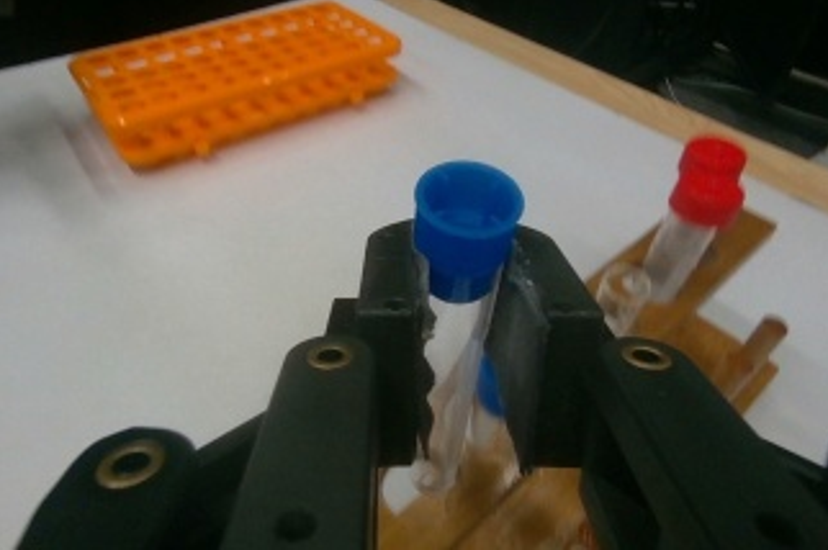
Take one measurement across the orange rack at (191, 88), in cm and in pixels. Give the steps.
Real span ≈ 23.6 cm
Edge pixels: (95, 113), (399, 47)
Span in pixels = √((399 − 95)² + (113 − 47)²) = 311 px
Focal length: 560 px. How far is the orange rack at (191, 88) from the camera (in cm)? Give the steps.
Depth = focal length × real span / span in pixels = 560 × 23.6 / 311 = 42.5 cm
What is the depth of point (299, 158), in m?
0.423
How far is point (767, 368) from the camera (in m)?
0.268
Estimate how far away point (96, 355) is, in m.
0.286
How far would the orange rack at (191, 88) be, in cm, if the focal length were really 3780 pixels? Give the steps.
Depth = focal length × real span / span in pixels = 3780 × 23.6 / 311 = 286.8 cm
